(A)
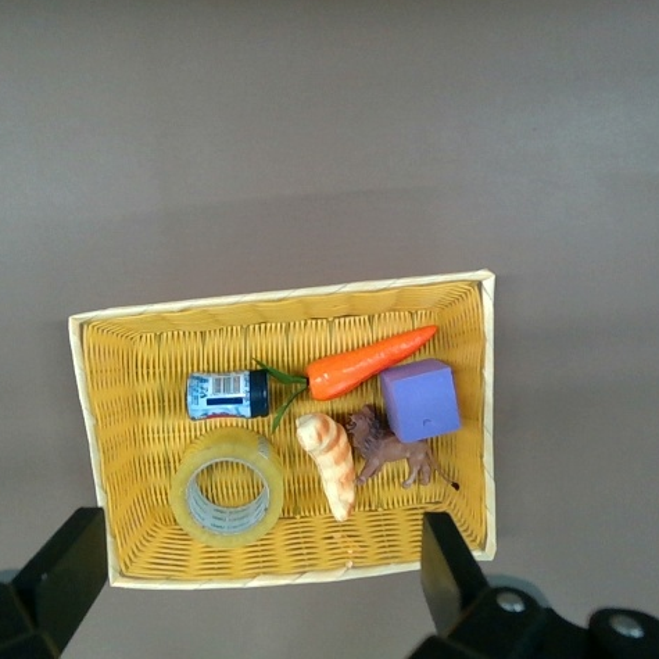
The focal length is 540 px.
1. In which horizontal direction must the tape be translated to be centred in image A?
right
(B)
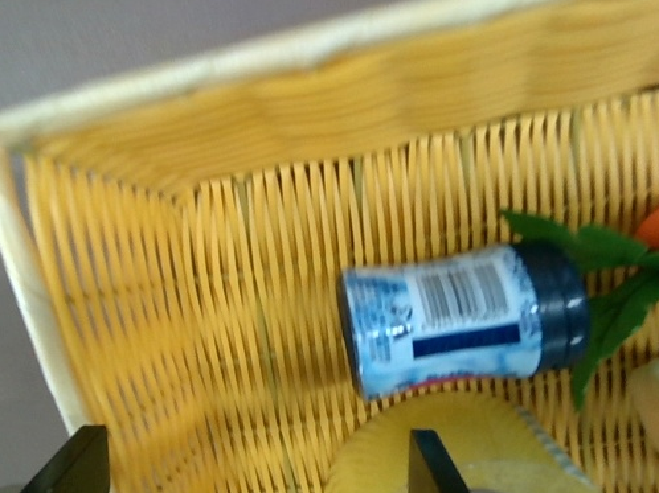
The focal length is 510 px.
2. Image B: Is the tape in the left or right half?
right
